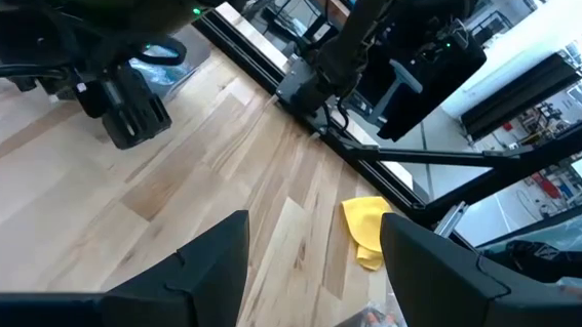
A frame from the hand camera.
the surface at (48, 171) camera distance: 30.1 cm.
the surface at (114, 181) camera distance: 33.8 cm.
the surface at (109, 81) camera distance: 26.0 cm.
